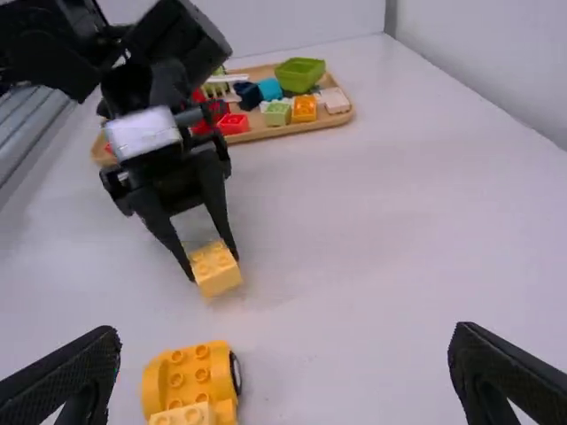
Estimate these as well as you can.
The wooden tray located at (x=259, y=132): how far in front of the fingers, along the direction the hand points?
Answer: 40.4 centimetres
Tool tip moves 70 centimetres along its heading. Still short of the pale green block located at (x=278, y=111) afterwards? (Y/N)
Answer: N
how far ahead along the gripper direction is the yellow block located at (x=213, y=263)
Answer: 15.2 centimetres
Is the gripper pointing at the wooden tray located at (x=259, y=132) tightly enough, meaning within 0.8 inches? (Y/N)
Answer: N
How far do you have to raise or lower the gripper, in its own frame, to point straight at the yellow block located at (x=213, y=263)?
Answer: 7.5 centimetres down
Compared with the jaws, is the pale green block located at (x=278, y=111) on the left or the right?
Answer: Left
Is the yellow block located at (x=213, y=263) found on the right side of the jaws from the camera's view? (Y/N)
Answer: N
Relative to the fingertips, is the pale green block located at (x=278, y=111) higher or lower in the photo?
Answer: Higher
